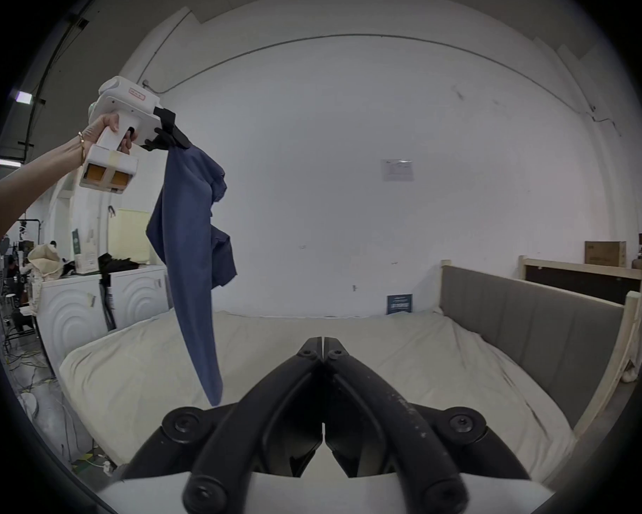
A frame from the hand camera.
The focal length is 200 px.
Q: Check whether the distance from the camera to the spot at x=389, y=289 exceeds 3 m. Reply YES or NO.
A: NO
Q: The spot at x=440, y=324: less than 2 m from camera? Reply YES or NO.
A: YES
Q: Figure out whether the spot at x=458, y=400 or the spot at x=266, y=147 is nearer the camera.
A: The spot at x=458, y=400 is in front.
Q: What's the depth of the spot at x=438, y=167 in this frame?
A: Depth: 1.17 m.
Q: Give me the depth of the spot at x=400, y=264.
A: Estimated at 1.25 m.
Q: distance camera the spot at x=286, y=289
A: Maybe 1.35 m.
